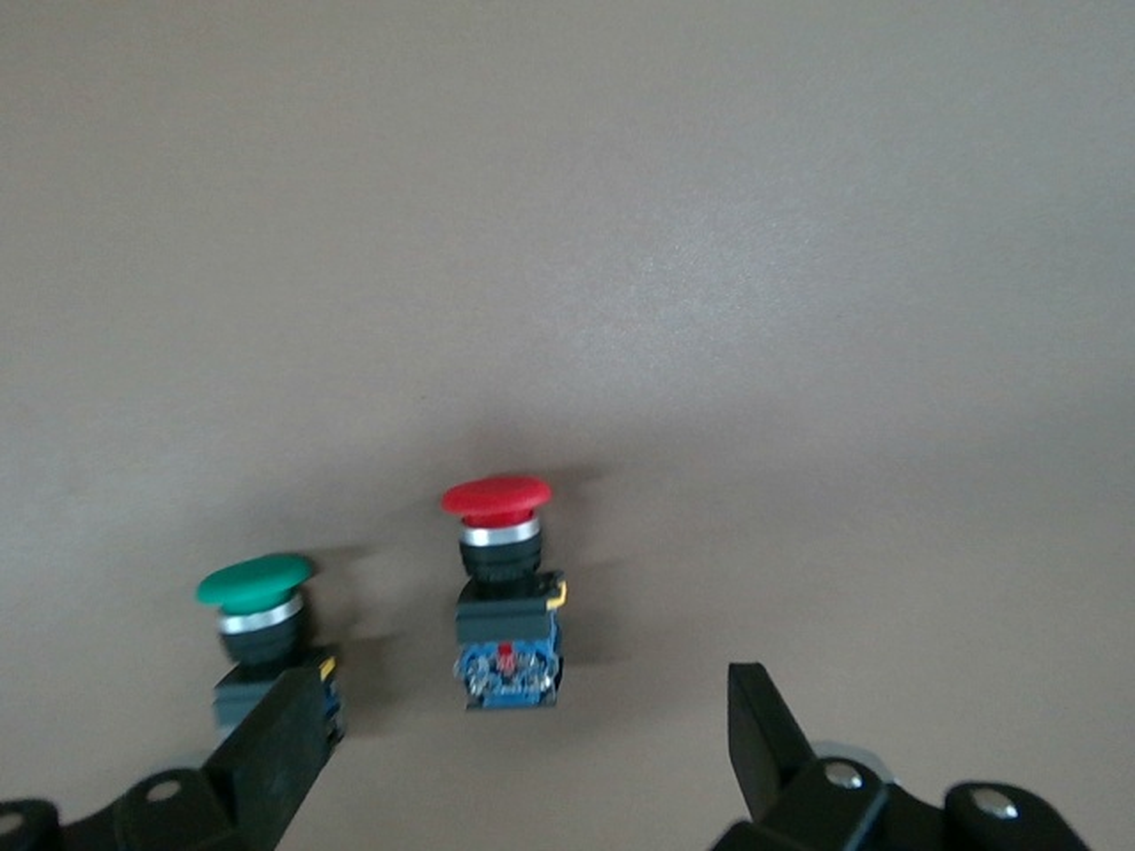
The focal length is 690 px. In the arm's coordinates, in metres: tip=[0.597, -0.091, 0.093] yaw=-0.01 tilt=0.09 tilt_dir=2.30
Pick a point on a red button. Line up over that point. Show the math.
Red button: at (502, 594)
Where the gripper would land: (553, 581)
Gap right in the image ≈ -0.018 m
Gap up in the image ≈ -0.003 m
Image right, in the arm's axes = (cos(yaw), sin(yaw)) = (cos(-0.01), sin(-0.01)) = (1.000, -0.010)
Image up, in the arm's axes = (-sin(yaw), cos(yaw)) = (0.010, 1.000)
Move = gap right × image right + gap up × image up = -0.018 × (1.000, -0.010) + (-0.003) × (0.010, 1.000) = (-0.018, -0.003) m
Goal = tip + move = (0.597, -0.091) + (-0.018, -0.003) = (0.579, -0.094) m
Distance to move = √((-0.018)² + (-0.003)²) = 0.018 m
Already lined up (within 0.02 m)? 0.018 < 0.02, so yes
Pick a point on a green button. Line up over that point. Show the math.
Green button: at (266, 639)
Where the gripper would land: (553, 581)
Gap right in the image ≈ -0.105 m
Gap up in the image ≈ -0.020 m
Image right, in the arm's axes = (cos(yaw), sin(yaw)) = (cos(-0.01), sin(-0.01)) = (1.000, -0.010)
Image up, in the arm's axes = (-sin(yaw), cos(yaw)) = (0.010, 1.000)
Move = gap right × image right + gap up × image up = -0.105 × (1.000, -0.010) + (-0.020) × (0.010, 1.000) = (-0.105, -0.019) m
Goal = tip + move = (0.597, -0.091) + (-0.105, -0.019) = (0.492, -0.110) m
Distance to move = √((-0.105)² + (-0.019)²) = 0.107 m
Already lined up (within 0.02 m)? 0.107 ≥ 0.02, so no
